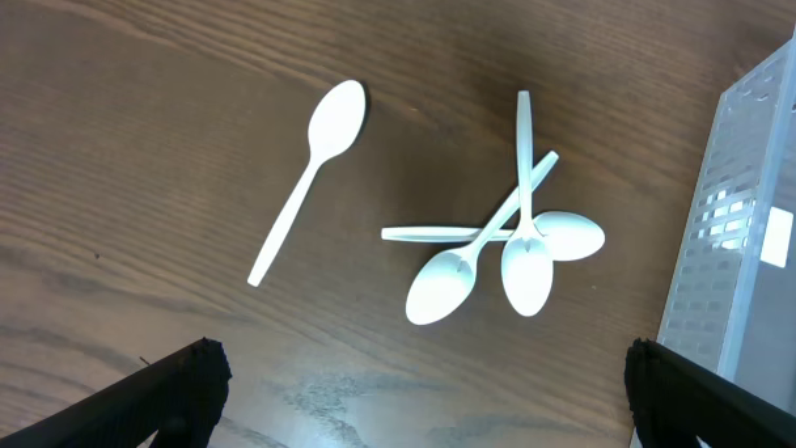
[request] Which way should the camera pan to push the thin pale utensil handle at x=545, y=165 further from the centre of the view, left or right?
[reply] left
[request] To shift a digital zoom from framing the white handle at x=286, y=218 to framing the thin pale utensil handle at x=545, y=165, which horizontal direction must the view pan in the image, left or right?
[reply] right
